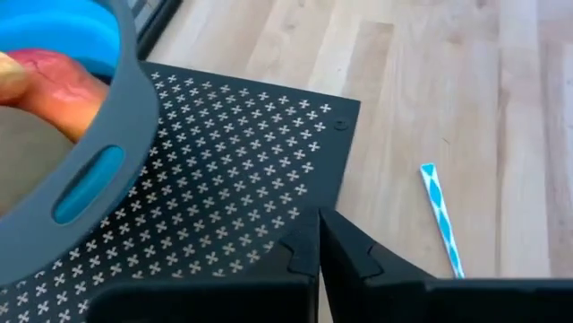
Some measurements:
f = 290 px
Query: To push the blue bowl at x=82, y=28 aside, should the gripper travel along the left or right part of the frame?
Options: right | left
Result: left
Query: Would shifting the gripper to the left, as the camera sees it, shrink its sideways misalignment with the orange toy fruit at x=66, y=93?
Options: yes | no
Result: yes
